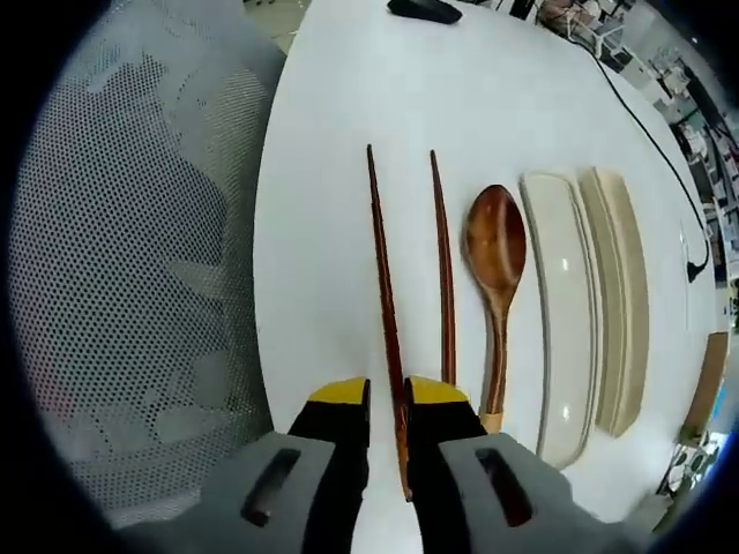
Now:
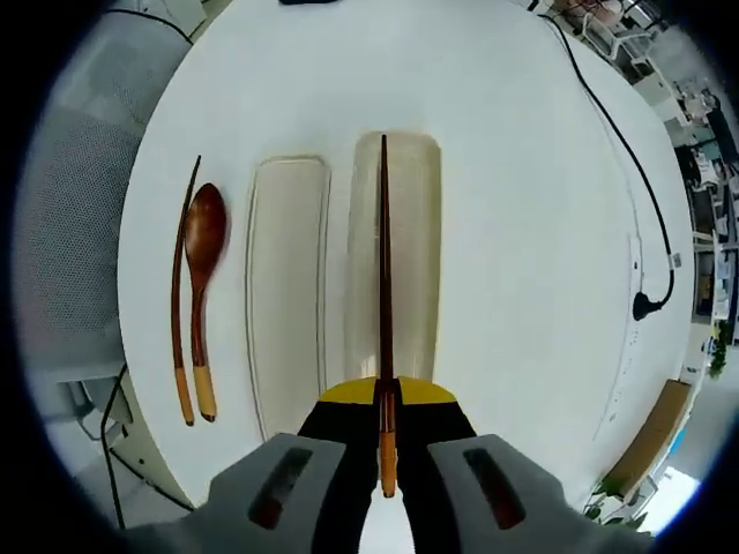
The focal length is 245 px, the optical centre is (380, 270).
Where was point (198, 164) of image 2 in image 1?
[433, 160]
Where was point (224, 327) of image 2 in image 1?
[521, 351]
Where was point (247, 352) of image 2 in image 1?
[543, 369]
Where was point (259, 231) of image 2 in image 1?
[542, 243]
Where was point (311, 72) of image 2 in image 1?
[502, 95]
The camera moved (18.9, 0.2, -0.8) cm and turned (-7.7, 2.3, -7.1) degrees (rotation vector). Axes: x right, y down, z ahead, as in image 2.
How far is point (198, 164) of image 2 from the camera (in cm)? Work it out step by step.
Match in image 1: (433, 160)
Lens distortion: too large to triangulate
Depth ≈ 14.6 cm
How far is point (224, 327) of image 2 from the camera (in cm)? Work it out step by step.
Match in image 1: (521, 351)
Lens distortion: too large to triangulate
Depth ≈ 14.6 cm
